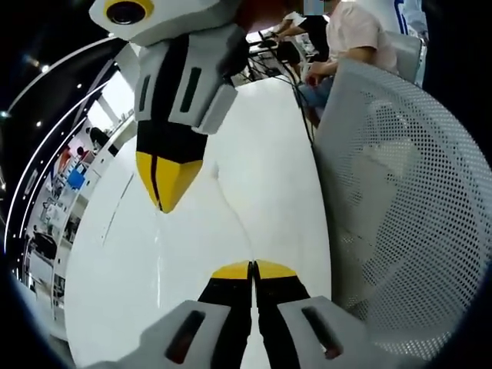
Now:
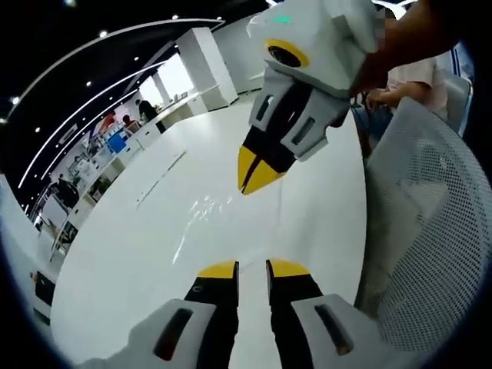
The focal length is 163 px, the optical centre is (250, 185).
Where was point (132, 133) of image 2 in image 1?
[89, 164]
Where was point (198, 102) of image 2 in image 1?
hidden
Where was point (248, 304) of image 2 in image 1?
hidden
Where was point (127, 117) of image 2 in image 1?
[81, 148]
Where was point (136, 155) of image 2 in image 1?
[96, 186]
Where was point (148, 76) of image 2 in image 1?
[94, 101]
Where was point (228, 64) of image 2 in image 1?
hidden
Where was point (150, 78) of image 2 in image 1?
[96, 102]
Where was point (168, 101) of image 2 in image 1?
[117, 122]
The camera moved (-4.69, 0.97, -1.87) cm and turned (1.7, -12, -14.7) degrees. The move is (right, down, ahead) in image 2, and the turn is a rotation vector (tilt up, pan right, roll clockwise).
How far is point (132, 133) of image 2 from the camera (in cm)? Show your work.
In image 1: (89, 164)
Lens distortion: too large to triangulate
Depth ≈ 296.1 cm
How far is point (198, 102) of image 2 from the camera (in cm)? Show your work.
In image 1: hidden, so can't triangulate
Depth ≈ 312.9 cm
